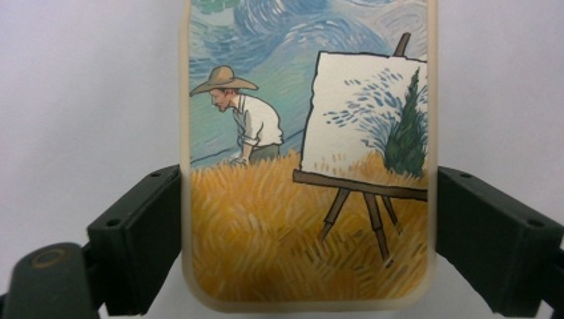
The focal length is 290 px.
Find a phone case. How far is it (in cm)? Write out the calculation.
Location: (307, 72)
Opposite edges: (181, 155), (435, 155)
Size in pixels = 435 - 181 = 254 px
Actual size ~ 7.2 cm
Depth = focal length * actual size / size in pixels = 290 * 7.2 / 254 = 8.2 cm
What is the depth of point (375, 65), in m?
0.08
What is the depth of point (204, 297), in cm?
8.3
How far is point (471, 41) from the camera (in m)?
0.10
